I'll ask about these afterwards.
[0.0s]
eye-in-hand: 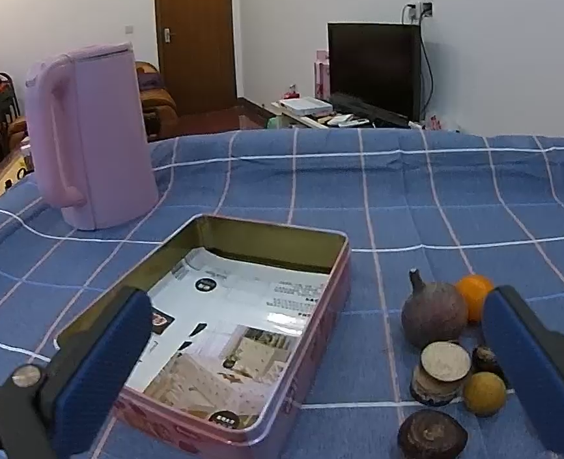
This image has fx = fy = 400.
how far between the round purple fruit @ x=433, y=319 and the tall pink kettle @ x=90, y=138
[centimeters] 39.4 centimetres.
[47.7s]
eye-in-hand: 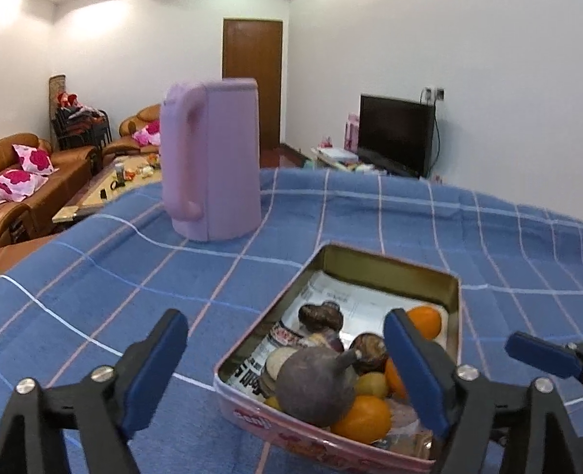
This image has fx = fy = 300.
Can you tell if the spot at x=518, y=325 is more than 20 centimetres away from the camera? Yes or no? Yes.
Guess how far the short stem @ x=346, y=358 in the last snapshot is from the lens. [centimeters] 14.3 centimetres.
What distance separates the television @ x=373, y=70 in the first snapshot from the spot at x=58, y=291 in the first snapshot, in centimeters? 184.5 centimetres.
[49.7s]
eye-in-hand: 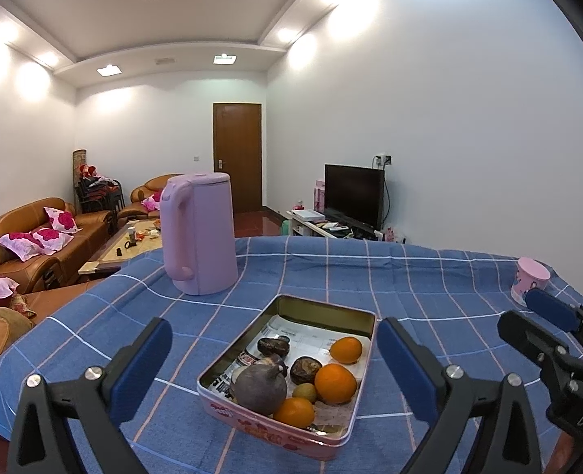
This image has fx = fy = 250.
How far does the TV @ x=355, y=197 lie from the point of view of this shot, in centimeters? 193.7 centimetres.
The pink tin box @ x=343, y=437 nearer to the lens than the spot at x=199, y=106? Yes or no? Yes.
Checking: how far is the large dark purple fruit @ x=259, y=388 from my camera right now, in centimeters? 17.8 centimetres.
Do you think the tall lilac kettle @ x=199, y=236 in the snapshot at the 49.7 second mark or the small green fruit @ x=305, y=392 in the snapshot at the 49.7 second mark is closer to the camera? The small green fruit.
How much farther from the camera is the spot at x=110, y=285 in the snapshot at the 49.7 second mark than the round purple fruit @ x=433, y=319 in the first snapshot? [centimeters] 12.6 centimetres.
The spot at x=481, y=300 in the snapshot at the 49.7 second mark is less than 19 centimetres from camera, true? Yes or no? No.
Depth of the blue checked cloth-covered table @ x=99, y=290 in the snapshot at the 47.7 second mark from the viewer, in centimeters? 27.0 centimetres.
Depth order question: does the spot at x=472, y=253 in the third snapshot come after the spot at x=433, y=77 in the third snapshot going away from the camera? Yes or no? No.
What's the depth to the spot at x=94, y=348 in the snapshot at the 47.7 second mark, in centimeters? 20.6 centimetres.
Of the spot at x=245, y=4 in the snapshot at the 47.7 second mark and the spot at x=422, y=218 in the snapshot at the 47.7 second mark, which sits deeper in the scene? The spot at x=245, y=4 in the snapshot at the 47.7 second mark.
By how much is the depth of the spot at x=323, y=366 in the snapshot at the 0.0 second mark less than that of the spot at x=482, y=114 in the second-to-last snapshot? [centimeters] 96.3 centimetres.
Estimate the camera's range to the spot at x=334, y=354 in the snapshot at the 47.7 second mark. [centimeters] 15.3 centimetres.
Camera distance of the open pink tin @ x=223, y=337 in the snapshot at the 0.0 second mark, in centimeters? 29.5 centimetres.
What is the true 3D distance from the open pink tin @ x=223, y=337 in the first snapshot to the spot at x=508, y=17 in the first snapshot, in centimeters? 149.3 centimetres.
